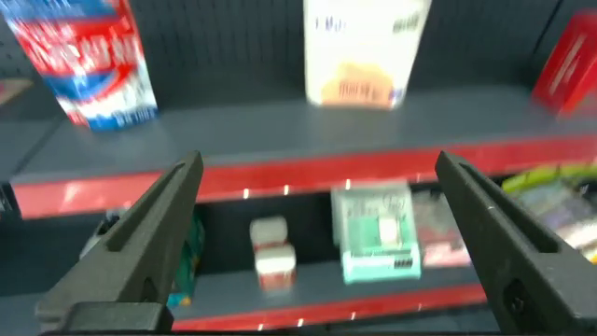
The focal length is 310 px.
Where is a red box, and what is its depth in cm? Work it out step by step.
Pixel: (564, 90)
Edges: (564, 31), (564, 114)
Span in the image = 114 - 31 = 83 px
Actual span: about 11.7 cm
Distance from the camera = focal length * actual span / span in the image = 310 * 11.7 / 83 = 43.7 cm
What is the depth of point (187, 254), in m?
0.69
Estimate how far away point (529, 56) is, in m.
0.61
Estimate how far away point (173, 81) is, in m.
0.55
